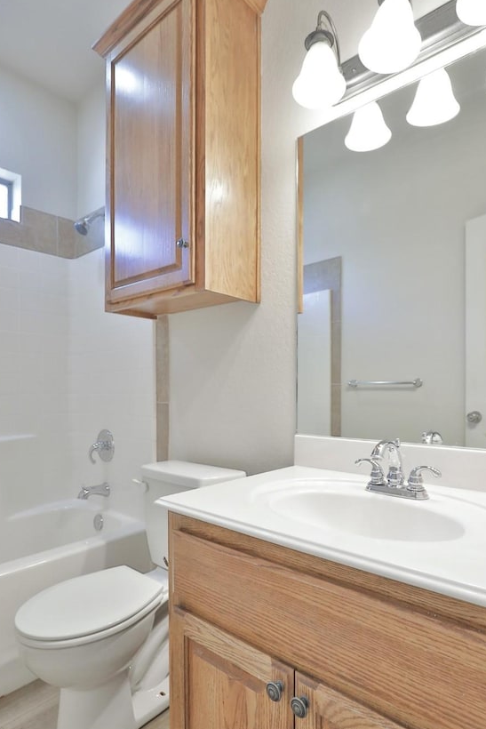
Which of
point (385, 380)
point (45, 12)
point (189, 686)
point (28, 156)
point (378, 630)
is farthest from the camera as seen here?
point (28, 156)

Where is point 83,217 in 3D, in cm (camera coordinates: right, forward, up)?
(-94, 259, 86)

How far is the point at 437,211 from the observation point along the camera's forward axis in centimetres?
111

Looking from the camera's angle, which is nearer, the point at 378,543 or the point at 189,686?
the point at 378,543

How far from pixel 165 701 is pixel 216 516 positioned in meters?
1.06

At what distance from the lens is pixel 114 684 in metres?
1.31

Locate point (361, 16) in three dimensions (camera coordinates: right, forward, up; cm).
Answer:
(35, 128, 101)

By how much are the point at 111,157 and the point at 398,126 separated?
1.02m

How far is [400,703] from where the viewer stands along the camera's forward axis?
0.57 m

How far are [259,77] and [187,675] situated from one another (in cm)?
179

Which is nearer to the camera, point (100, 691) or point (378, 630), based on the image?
point (378, 630)

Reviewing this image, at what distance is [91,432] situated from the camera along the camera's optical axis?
95.0 inches

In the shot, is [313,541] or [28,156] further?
[28,156]

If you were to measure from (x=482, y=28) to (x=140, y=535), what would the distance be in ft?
6.89

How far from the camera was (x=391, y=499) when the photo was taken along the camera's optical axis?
942 millimetres

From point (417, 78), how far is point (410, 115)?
0.09 meters

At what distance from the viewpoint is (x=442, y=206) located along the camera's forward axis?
3.63 ft

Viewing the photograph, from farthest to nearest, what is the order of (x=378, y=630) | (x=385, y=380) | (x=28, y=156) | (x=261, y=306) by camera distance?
(x=28, y=156)
(x=261, y=306)
(x=385, y=380)
(x=378, y=630)

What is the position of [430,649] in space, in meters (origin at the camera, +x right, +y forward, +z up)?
(0.25, 0.54, -0.38)

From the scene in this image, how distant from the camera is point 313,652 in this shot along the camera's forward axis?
2.23 feet

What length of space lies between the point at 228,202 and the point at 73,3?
133cm

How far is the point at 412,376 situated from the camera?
3.72ft

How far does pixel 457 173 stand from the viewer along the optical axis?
1.08 metres
